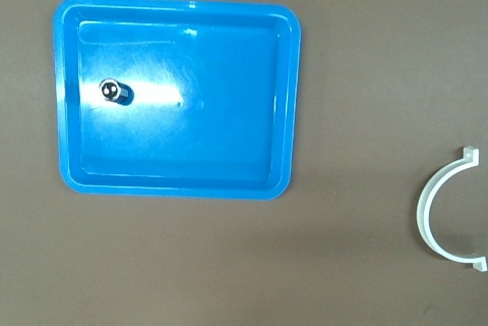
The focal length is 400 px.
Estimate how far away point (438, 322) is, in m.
0.661
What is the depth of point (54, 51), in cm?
53.2
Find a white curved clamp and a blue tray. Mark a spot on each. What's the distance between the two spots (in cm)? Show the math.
White curved clamp: pixel (470, 154), depth ≈ 58.0 cm
Blue tray: pixel (198, 123), depth ≈ 58.1 cm
Gap in the image plane ≈ 40.5 cm
Depth gap = 58.1 - 58.0 = 0.1 cm
Distance = √(gap in the image plane² + depth gap²) = √(40.5² + 0.1²) = 40.5 cm
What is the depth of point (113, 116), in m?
0.576
